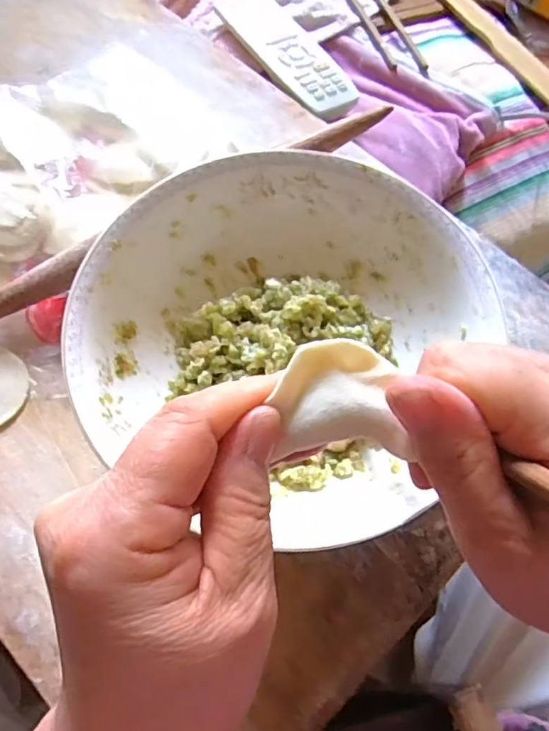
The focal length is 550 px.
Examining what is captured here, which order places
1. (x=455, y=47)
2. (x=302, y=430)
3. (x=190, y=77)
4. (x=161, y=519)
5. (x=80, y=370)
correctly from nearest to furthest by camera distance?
(x=161, y=519), (x=302, y=430), (x=80, y=370), (x=190, y=77), (x=455, y=47)

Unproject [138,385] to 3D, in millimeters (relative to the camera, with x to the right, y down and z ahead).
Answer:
(-75, 11, 306)

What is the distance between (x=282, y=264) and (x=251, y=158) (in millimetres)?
67

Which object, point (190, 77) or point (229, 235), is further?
point (190, 77)

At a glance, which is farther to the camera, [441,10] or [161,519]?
[441,10]

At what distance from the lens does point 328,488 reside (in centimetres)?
29.0

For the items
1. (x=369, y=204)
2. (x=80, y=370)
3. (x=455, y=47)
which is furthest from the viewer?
(x=455, y=47)

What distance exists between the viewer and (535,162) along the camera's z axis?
1.663ft

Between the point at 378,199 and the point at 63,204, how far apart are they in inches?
8.19

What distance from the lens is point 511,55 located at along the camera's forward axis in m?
0.538

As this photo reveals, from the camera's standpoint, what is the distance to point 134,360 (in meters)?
0.312

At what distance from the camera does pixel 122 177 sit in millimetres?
381

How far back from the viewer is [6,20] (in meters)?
0.478

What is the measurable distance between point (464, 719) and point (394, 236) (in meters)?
0.259

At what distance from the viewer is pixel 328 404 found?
0.167 metres

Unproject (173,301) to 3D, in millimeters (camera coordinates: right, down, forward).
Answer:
(-62, -39, 340)

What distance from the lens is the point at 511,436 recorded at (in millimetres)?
155

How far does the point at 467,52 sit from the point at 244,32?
222mm

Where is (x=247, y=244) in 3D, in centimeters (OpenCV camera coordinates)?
(-1.7, -7.7, 35.1)

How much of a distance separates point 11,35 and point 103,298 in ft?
1.068

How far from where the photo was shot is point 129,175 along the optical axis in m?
0.382

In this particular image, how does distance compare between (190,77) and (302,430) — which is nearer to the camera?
(302,430)

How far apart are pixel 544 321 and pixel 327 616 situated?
0.771 ft
